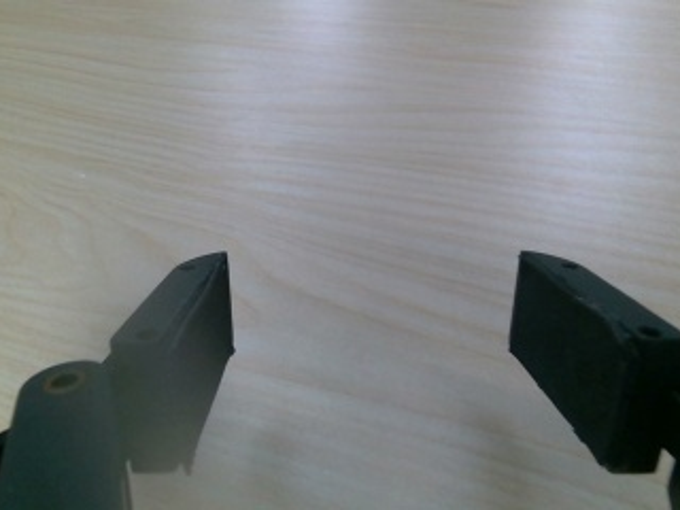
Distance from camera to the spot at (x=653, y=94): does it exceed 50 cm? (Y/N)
N.
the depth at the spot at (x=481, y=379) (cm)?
12.7 cm.
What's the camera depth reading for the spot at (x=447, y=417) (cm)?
12.0 cm.
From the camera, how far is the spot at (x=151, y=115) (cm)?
22.4 cm.
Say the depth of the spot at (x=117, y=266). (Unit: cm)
16.1 cm.
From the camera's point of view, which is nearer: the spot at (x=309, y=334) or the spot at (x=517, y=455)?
The spot at (x=517, y=455).
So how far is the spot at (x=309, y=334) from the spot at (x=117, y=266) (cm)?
7.5 cm.
